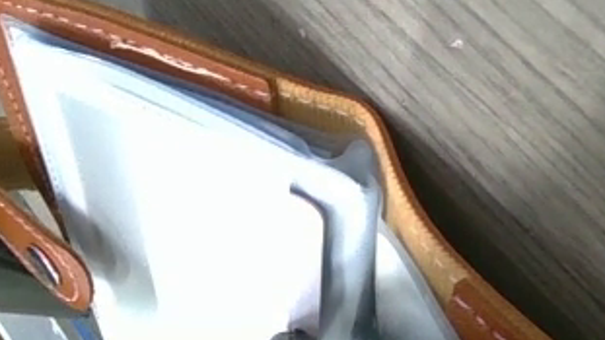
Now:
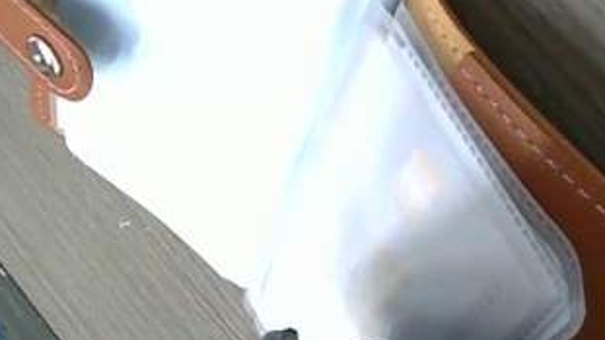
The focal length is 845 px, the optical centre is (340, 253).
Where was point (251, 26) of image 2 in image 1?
[292, 230]
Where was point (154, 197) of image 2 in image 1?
out of view
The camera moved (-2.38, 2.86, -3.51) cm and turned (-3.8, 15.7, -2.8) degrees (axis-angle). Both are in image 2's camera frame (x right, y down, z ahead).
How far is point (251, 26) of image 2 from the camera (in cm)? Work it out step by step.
In image 1: (292, 230)
Lens distortion: small
With the camera's turn undone = (292, 230) rotated by (3.8, -15.7, 2.8) degrees = (52, 162)
Shift in x = 52 − 251 = -199 px
Pixels from centre = 52 − 340 = -288 px
Depth = (focal length × move right − pixels from centre × move ahead) ÷ shift = (845 × (-2.38) − (-288) × (-3.51)) ÷ (-199) = (-2011.1 − 1010.88) ÷ (-199) = -3021.98 ÷ (-199) = 15.2 cm
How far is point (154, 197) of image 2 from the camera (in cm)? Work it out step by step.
In image 1: out of view, so can't triangulate
Depth ≈ 19.5 cm
